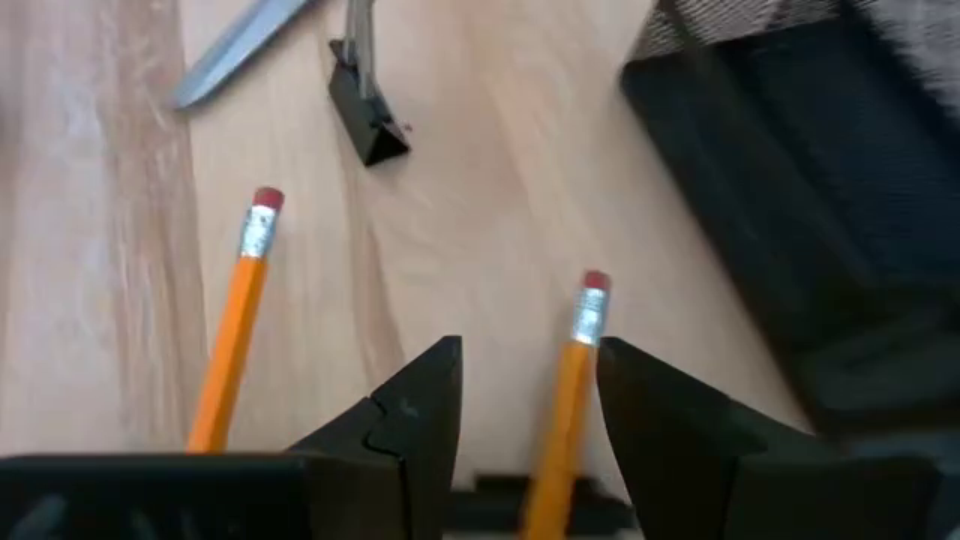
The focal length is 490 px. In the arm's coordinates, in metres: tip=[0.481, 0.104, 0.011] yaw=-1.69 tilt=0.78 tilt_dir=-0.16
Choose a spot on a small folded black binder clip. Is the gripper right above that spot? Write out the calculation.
Small folded black binder clip: pixel (368, 120)
Going straight down, the gripper lands at: (520, 372)
Error right in the picture ≈ -0.042 m
Error up in the picture ≈ 0.065 m
Picture right, in the arm's axes = (cos(yaw), sin(yaw)) = (cos(-1.69), sin(-1.69)) = (-0.119, -0.993)
Picture up, in the arm's axes = (-sin(yaw), cos(yaw)) = (0.993, -0.119)
Move = error right · picture right + error up · picture up = -0.042 · (-0.119, -0.993) + 0.065 · (0.993, -0.119) = (0.070, 0.034) m
Target = tip + move = (0.481, 0.104) + (0.070, 0.034) = (0.551, 0.138) m
Length of the move = √(0.070² + 0.034²) = 0.078 m
Lined up (within 0.02 m)? 0.078 ≥ 0.02, so no
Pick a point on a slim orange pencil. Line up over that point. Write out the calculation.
Slim orange pencil: pixel (563, 396)
Going straight down, the gripper lands at: (520, 372)
Error right in the picture ≈ 0.009 m
Error up in the picture ≈ -0.008 m
Picture right, in the arm's axes = (cos(yaw), sin(yaw)) = (cos(-1.69), sin(-1.69)) = (-0.119, -0.993)
Picture up, in the arm's axes = (-sin(yaw), cos(yaw)) = (0.993, -0.119)
Move = error right · picture right + error up · picture up = 0.009 · (-0.119, -0.993) + (-0.008) · (0.993, -0.119) = (-0.009, -0.008) m
Target = tip + move = (0.481, 0.104) + (-0.009, -0.008) = (0.472, 0.096) m
Length of the move = √((-0.009)² + (-0.008)²) = 0.012 m
Already lined up (within 0.02 m)? 0.012 < 0.02, so yes
